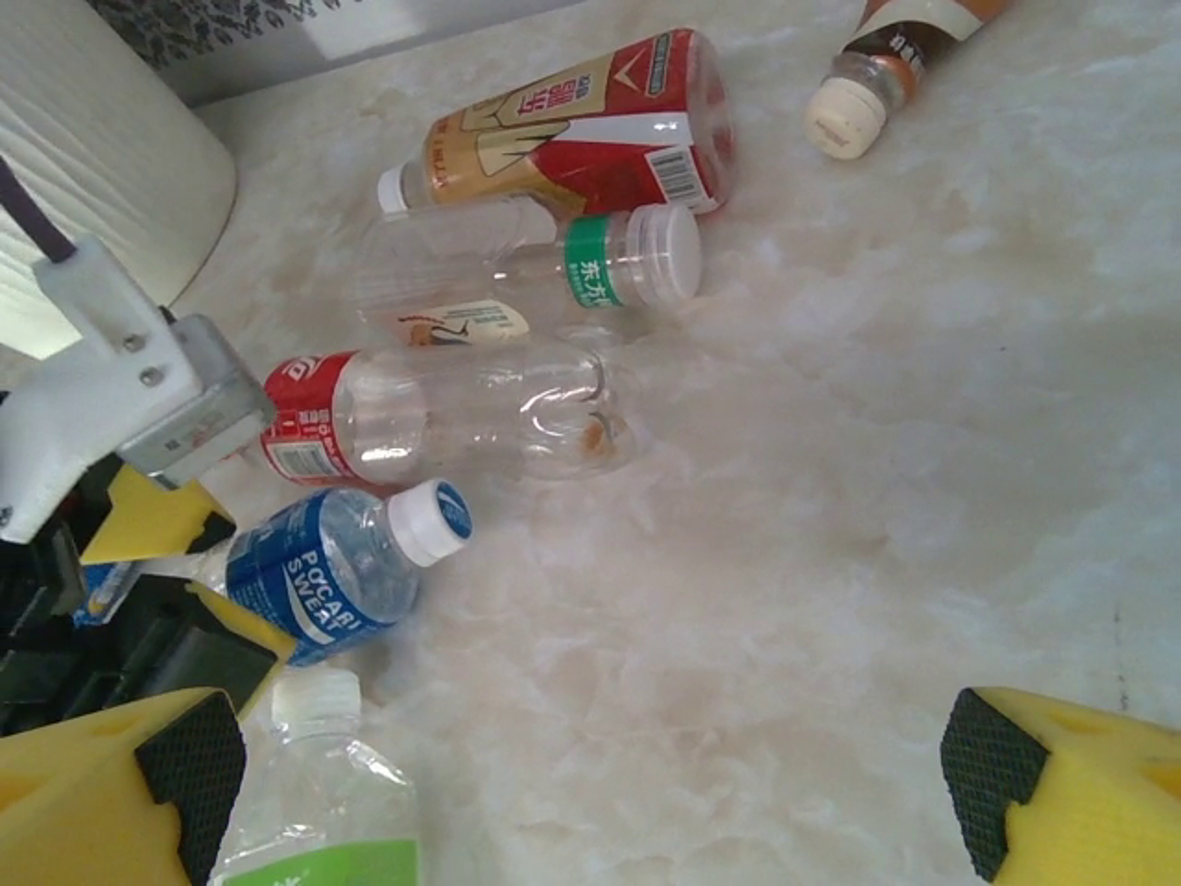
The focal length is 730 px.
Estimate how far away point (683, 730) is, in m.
0.248
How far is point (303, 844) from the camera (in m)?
0.283
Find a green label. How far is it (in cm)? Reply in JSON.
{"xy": [587, 268], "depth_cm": 30.0}
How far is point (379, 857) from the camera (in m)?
0.242
